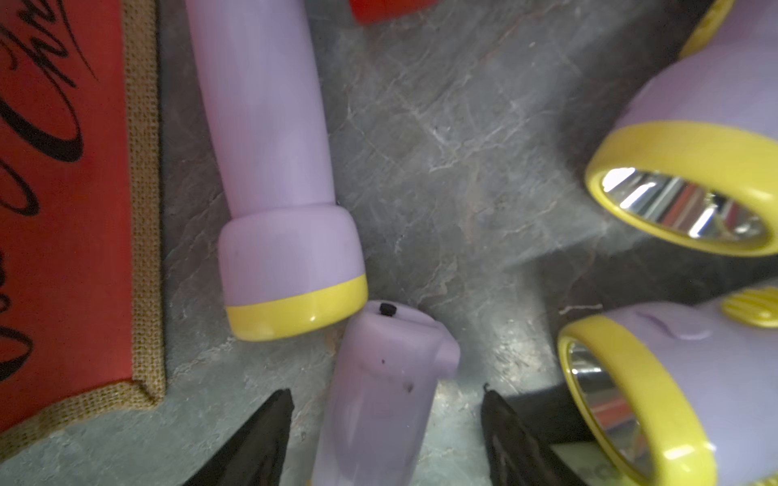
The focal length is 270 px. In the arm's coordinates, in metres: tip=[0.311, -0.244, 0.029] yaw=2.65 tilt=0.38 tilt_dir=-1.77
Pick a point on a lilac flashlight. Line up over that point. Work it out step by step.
Lilac flashlight: at (379, 399)
Spot straight below the gripper: (386, 399)
Gap right in the image ≈ -0.001 m
Gap up in the image ≈ 0.006 m
Image right, in the arm's axes = (cos(yaw), sin(yaw)) = (cos(2.65), sin(2.65)) = (-0.882, 0.472)
Image up, in the arm's axes = (-sin(yaw), cos(yaw)) = (-0.472, -0.882)
Move = gap right · image right + gap up · image up = -0.001 · (-0.882, 0.472) + 0.006 · (-0.472, -0.882) = (-0.002, -0.006) m
Goal = tip + move = (0.311, -0.244) + (-0.002, -0.006) = (0.309, -0.250) m
Distance to move = √((-0.002)² + (-0.006)²) = 0.006 m
Already lined up (within 0.02 m)? 0.006 < 0.02, so yes
